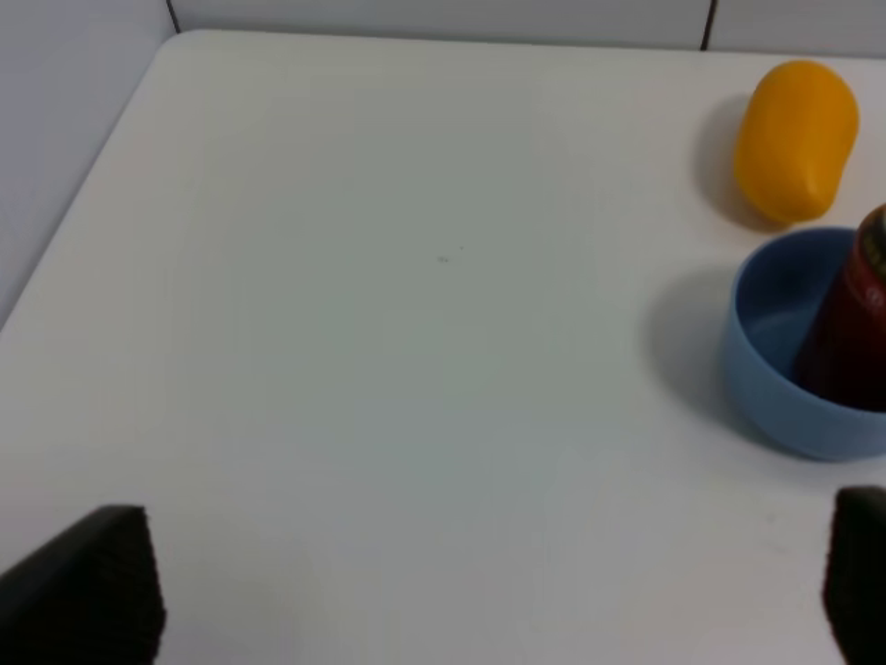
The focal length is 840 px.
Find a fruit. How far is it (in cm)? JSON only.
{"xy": [795, 137], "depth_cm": 47.5}
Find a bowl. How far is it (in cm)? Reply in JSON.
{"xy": [770, 394], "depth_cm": 38.5}
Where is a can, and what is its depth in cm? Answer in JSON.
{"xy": [852, 324], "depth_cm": 36.6}
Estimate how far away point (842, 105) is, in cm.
48.8
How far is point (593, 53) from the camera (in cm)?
61.7
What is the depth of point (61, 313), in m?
0.47
